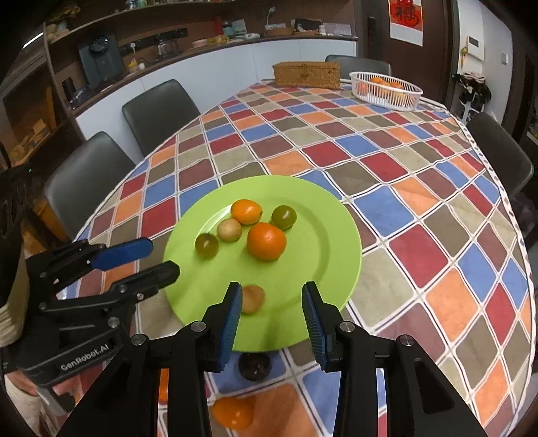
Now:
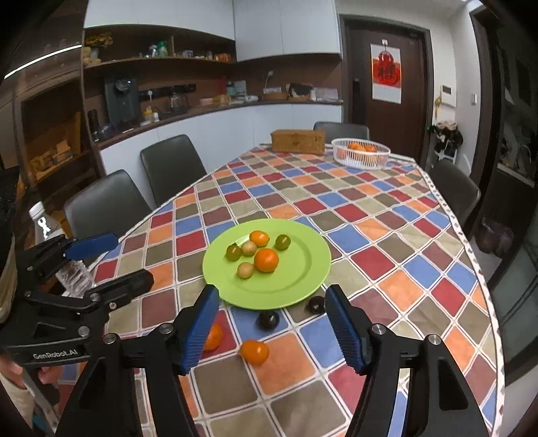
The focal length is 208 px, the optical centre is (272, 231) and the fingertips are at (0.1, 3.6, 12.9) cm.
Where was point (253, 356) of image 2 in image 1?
[231, 421]
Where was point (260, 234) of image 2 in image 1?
[248, 206]
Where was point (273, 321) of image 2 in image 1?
[259, 373]
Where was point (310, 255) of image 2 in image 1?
[327, 240]
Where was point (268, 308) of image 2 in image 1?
[253, 351]
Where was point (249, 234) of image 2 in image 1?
[231, 205]
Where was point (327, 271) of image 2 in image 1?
[357, 271]
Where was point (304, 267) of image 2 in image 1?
[318, 261]
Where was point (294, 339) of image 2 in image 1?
[292, 392]
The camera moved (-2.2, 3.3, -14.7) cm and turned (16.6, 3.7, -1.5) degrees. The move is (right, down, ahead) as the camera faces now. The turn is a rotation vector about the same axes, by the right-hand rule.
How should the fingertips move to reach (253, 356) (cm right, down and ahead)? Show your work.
Match in image 1: (231, 421)
Lens distortion: too large to triangulate
Estimated depth: about 20.4 cm
Right of the camera: about -2.1 cm
Down from the camera: about 14.1 cm
Offset = (right, down, depth) - fingertips = (-2.1, 14.1, 20.4) - (0.1, 3.6, 12.9) = (-2.2, 10.5, 7.5) cm
Between the fingers? no
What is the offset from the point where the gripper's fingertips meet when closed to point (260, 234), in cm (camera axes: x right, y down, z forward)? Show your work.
Match in image 1: (248, 206)
Lens distortion: small
With the camera's turn undone = (248, 206) rotated by (-16.6, -3.7, 1.5) degrees = (234, 266)
Shift in y = 266 - 234 = 32 px
Pixels from centre = 266 - 231 = 35 px
Depth = (focal length * move down - pixels from centre * move ahead) / shift = (208 * 3.3 - 35 * (-14.7)) / 32 = (686.4 - (-514.5)) / 32 = 1200.9 / 32 = 37.5 cm
Right of the camera = (x - centre x) * depth / focal length = (260 - 272) * 37.5 / 208 = -2.2 cm
Down from the camera = (y - centre y) * depth / focal length = (234 - 231) * 37.5 / 208 = 0.5 cm
Offset = (right, down, depth) - fingertips = (-2.2, 0.5, 37.5) - (0.1, 3.6, 12.9) = (-2.3, -3.1, 24.6) cm
Between the fingers? no
